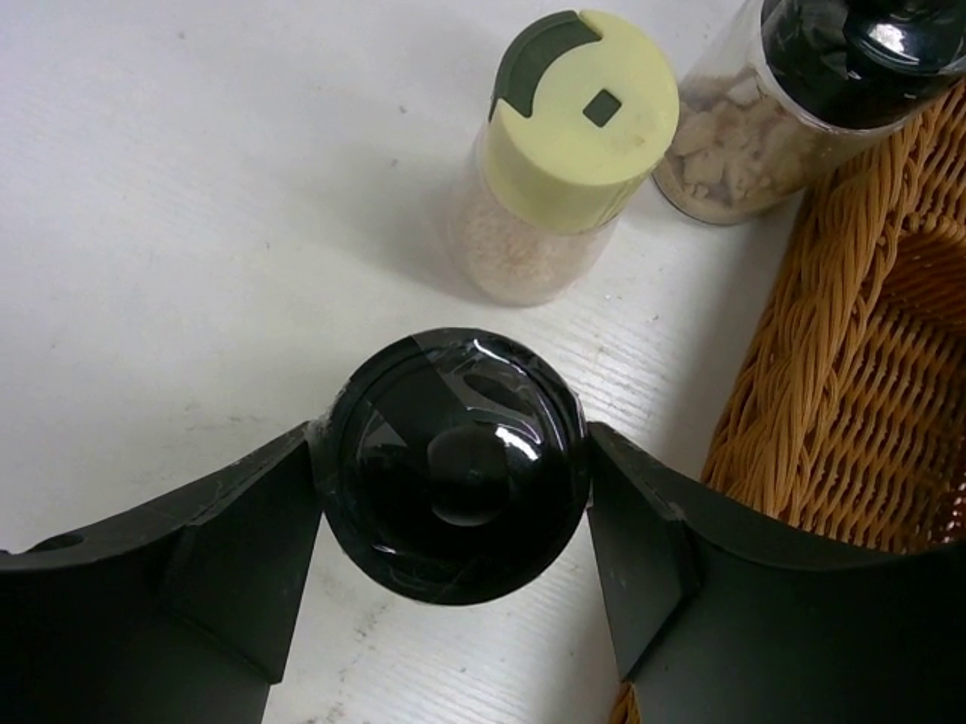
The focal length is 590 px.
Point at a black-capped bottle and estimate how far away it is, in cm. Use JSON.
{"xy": [453, 453], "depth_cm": 11.4}
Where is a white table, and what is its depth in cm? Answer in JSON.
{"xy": [181, 227], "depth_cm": 23.9}
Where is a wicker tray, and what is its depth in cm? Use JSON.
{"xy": [862, 423], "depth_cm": 24.9}
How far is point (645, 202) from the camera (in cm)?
25.6
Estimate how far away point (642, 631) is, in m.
0.094
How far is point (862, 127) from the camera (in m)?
0.174
